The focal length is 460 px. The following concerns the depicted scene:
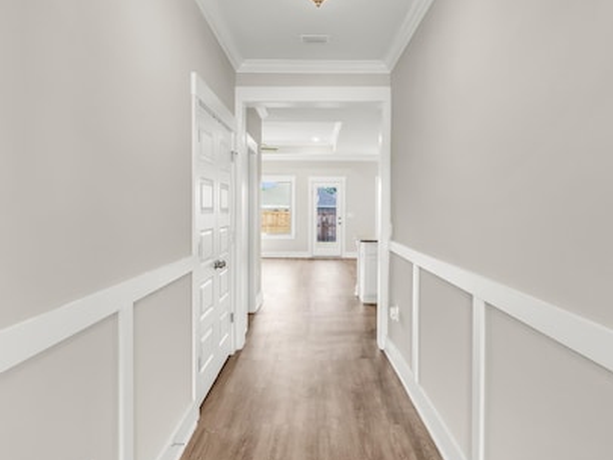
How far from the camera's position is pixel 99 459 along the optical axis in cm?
150

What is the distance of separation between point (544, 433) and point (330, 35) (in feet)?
9.34

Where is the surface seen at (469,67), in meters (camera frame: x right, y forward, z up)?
(0.72, 1.99, 0.71)

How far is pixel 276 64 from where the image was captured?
12.7ft

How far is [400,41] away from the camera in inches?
129

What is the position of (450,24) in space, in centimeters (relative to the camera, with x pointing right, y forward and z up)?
(72, 228, 103)

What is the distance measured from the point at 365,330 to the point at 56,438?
365 cm

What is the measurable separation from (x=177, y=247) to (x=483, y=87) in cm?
158

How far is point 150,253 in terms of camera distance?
194 centimetres

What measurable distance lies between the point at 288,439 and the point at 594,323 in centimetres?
182

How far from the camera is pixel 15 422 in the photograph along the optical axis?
1083 millimetres

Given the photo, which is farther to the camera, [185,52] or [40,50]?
[185,52]

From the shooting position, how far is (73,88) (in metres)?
1.31

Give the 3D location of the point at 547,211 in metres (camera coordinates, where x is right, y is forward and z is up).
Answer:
(0.70, 1.33, 0.06)

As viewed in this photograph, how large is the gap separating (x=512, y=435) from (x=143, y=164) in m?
1.69

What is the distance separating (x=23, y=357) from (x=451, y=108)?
2012mm

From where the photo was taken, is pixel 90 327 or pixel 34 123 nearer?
pixel 34 123

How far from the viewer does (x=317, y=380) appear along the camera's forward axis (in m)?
3.31

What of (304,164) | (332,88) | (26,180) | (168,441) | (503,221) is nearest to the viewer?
(26,180)

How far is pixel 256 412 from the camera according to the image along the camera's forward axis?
9.27 ft

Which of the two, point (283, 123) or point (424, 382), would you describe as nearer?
point (424, 382)

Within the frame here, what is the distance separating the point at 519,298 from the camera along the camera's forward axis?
1.48 meters

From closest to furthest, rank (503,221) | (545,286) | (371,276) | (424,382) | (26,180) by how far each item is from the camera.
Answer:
(26,180)
(545,286)
(503,221)
(424,382)
(371,276)
